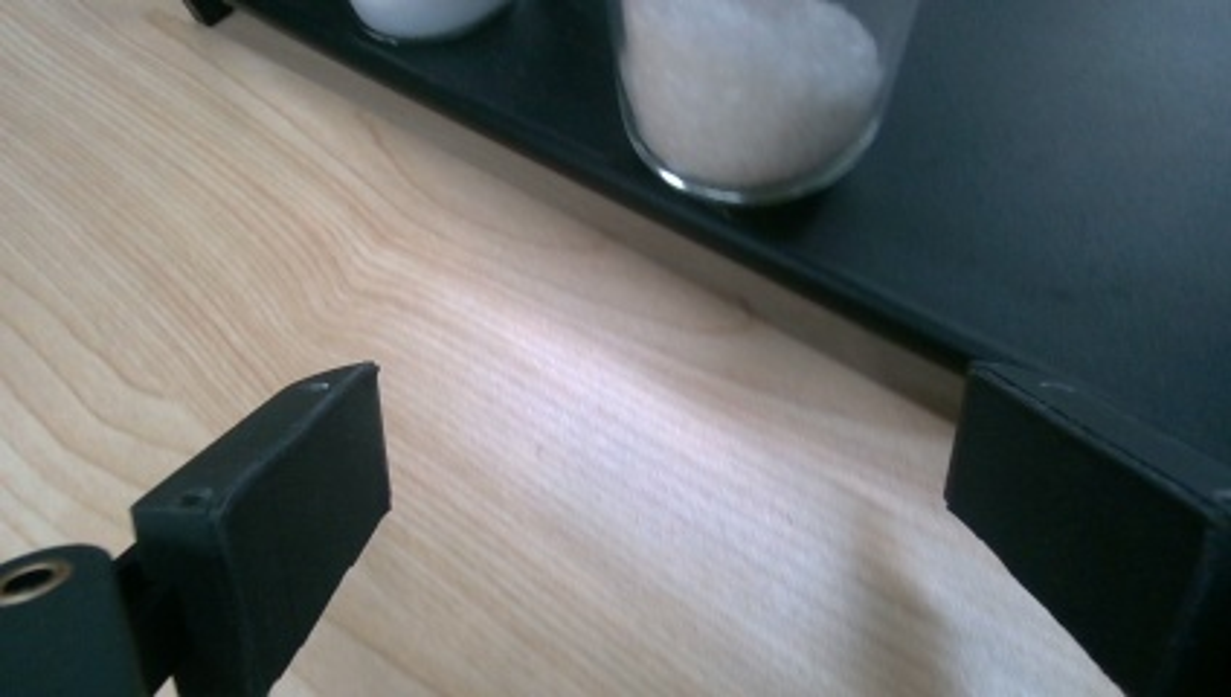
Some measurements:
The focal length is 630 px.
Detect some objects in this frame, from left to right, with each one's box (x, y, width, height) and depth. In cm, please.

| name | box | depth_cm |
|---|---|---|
| black tray | [238, 0, 993, 694] | 14.1 |
| glass of white granules | [610, 0, 307, 206] | 11.9 |

